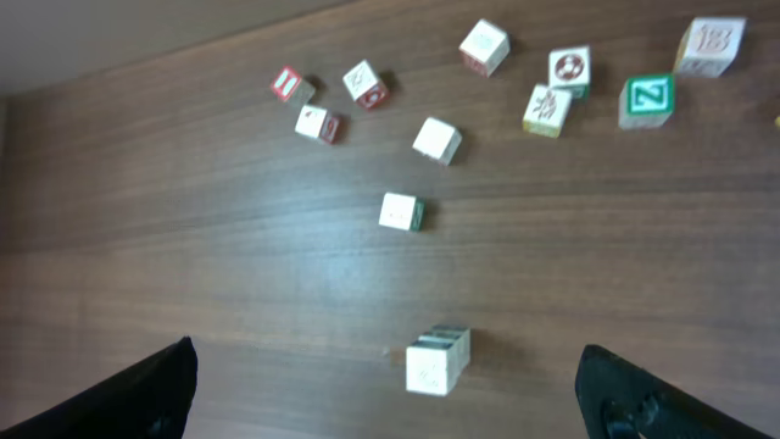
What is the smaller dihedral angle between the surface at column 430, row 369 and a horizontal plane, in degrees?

8

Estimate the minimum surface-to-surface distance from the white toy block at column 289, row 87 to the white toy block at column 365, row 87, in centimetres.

4.7

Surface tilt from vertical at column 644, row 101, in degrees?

86

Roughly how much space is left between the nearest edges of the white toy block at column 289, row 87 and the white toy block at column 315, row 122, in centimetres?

2.3

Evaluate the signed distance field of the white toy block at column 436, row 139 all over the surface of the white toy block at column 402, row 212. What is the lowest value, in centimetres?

3.8

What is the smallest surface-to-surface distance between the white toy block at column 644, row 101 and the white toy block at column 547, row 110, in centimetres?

3.5

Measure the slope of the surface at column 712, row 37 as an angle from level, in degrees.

2

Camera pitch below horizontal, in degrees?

68

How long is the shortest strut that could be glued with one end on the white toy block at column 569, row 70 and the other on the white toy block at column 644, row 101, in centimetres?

2.4

